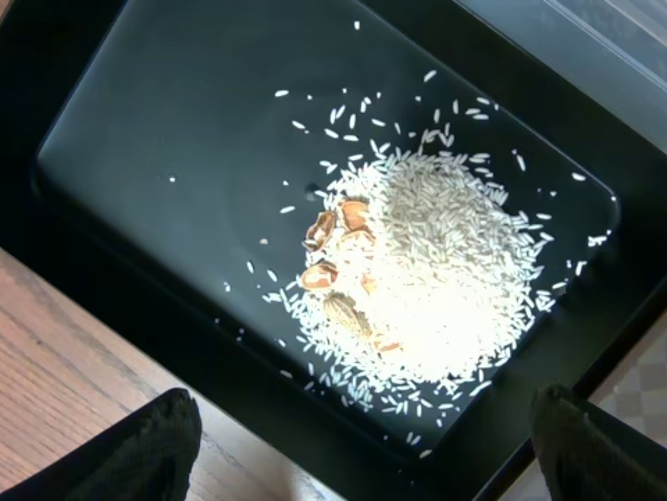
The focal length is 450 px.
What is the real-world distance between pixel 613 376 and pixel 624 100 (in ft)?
0.431

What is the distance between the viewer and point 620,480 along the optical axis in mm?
59

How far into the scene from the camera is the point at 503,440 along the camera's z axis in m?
0.189

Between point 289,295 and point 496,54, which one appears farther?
point 289,295

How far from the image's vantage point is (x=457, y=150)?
0.670 feet

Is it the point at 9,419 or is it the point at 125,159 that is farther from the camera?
the point at 9,419

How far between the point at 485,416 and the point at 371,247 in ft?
0.318

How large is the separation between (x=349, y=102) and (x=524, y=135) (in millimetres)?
81

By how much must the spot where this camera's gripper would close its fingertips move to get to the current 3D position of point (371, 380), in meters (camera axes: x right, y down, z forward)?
(0.014, 0.031, 0.128)

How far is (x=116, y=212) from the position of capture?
23.2 centimetres

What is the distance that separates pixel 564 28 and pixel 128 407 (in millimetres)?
263

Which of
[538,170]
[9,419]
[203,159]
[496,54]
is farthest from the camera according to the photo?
[9,419]

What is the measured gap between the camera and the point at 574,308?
0.200 meters

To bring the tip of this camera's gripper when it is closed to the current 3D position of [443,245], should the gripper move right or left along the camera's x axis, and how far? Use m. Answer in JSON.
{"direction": "right", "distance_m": 0.046}

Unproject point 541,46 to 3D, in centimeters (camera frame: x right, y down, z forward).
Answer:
(7.2, -7.0, 15.1)

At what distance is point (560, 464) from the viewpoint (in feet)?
0.250

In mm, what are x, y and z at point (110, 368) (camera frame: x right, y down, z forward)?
(-118, 63, 247)

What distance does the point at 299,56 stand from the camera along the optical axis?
210mm

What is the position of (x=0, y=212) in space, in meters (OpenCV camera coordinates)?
(-0.152, -0.017, 0.214)

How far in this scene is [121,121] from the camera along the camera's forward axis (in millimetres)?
226

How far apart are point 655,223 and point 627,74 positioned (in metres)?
0.076

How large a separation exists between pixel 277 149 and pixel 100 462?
0.167 metres

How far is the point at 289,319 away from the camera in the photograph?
0.225 m

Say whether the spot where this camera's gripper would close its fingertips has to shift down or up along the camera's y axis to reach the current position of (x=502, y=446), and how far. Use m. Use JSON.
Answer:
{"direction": "down", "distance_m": 0.050}

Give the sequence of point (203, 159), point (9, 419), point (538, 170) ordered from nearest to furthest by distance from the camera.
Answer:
point (538, 170)
point (203, 159)
point (9, 419)

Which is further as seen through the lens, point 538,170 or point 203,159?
point 203,159

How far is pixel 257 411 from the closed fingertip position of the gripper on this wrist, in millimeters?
119
